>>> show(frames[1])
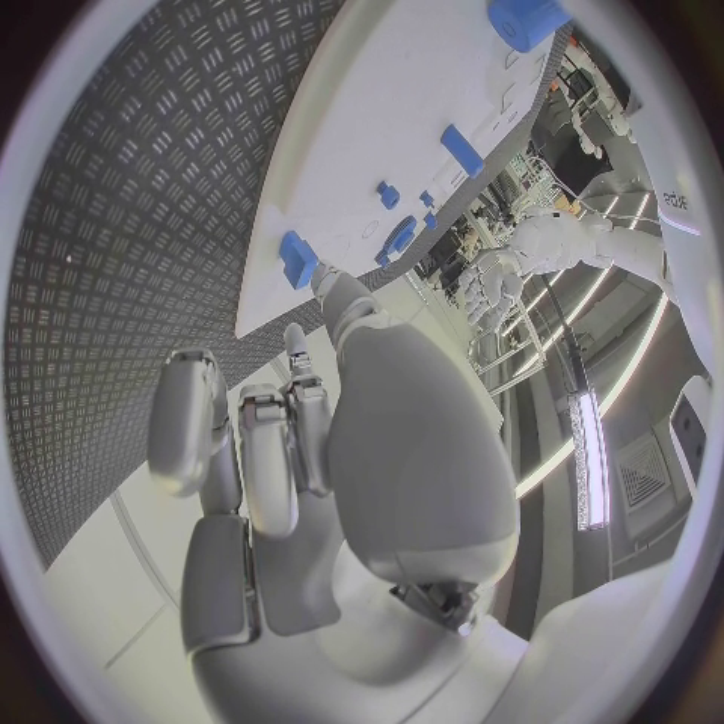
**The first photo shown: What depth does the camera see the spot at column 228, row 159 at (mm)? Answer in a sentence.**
The spot at column 228, row 159 lies at roughly 62 millimetres from the camera.

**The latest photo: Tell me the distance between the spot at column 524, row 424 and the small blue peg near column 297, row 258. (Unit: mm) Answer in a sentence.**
A straight line from the spot at column 524, row 424 to the small blue peg near column 297, row 258 would be 3068 millimetres long.

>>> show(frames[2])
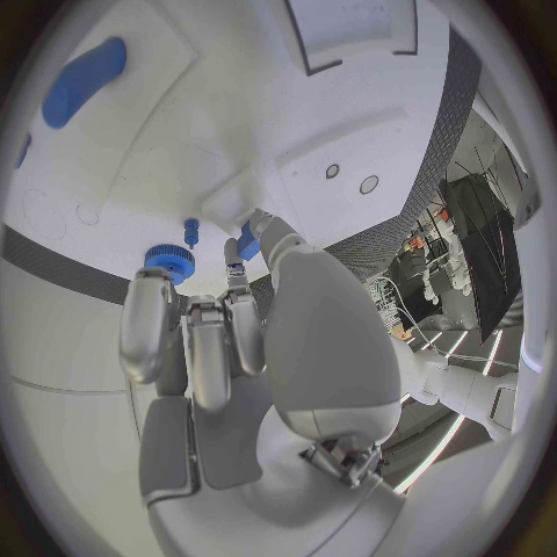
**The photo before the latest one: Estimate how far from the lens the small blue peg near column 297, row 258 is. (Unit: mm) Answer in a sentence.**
The estimated depth of the small blue peg near column 297, row 258 from the camera is 121 millimetres.

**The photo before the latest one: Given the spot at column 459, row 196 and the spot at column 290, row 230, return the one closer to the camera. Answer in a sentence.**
Out of the spot at column 459, row 196 and the spot at column 290, row 230, closest to the camera is the spot at column 290, row 230.

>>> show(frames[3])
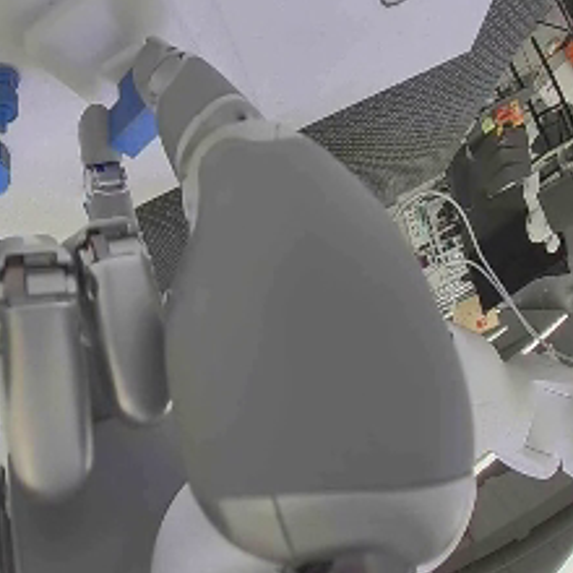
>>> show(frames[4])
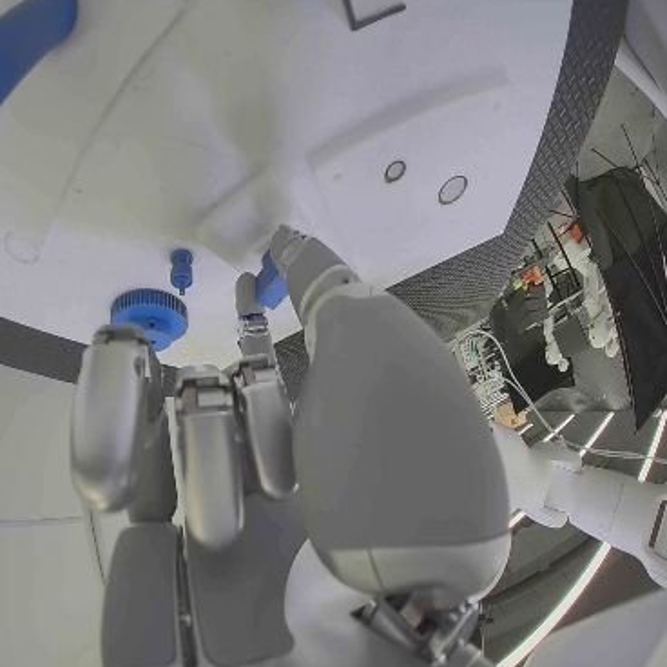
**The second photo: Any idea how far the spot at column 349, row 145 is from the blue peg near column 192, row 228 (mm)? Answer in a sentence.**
In the real scene, the spot at column 349, row 145 and the blue peg near column 192, row 228 are separated by 148 millimetres, point to point.

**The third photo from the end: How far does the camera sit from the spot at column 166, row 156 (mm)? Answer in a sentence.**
In camera coordinates, the spot at column 166, row 156 has a depth of 79 millimetres.

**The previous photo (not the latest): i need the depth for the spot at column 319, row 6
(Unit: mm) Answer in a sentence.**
Along the camera's viewing axis, the spot at column 319, row 6 is 134 millimetres out.

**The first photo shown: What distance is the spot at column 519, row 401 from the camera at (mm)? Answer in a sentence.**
Along the camera's viewing axis, the spot at column 519, row 401 is 2266 millimetres out.

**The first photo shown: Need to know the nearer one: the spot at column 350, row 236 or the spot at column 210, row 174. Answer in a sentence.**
Of the spot at column 350, row 236 and the spot at column 210, row 174, nearest the camera position is the spot at column 210, row 174.

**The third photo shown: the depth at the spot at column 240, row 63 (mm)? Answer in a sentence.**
The z-distance from the camera to the spot at column 240, row 63 is 152 millimetres.

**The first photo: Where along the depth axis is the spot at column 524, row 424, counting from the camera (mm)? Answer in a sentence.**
In camera coordinates, the spot at column 524, row 424 has a depth of 2083 millimetres.

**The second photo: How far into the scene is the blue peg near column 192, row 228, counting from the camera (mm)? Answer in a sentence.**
The picture puts the blue peg near column 192, row 228 at a depth of 133 millimetres.

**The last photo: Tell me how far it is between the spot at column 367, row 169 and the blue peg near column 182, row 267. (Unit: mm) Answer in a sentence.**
Taking depth into account, the spot at column 367, row 169 and the blue peg near column 182, row 267 are 116 millimetres apart.

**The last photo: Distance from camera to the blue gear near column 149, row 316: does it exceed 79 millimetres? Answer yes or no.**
Yes.

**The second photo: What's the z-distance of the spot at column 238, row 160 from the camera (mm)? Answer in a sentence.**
The scene depth at the spot at column 238, row 160 is 101 millimetres.

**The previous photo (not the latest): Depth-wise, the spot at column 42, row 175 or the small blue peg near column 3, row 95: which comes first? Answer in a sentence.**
In the depth comparison of the spot at column 42, row 175 and the small blue peg near column 3, row 95, the closer one is the small blue peg near column 3, row 95.

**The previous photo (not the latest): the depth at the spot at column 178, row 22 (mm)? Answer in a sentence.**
From the lens, the spot at column 178, row 22 is about 116 millimetres away.

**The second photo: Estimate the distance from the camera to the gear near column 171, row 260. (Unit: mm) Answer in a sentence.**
The depth of the gear near column 171, row 260 is 154 millimetres.

